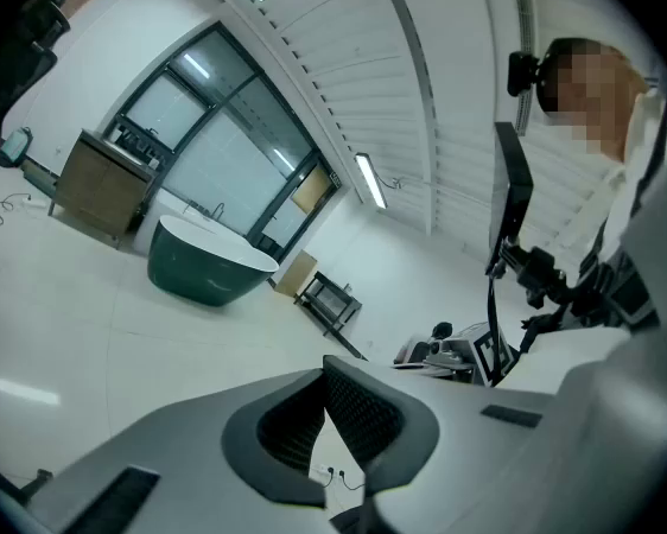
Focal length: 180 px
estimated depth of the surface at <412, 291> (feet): 9.8
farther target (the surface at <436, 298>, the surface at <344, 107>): surface at <436, 298>
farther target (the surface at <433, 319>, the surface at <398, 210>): surface at <398, 210>
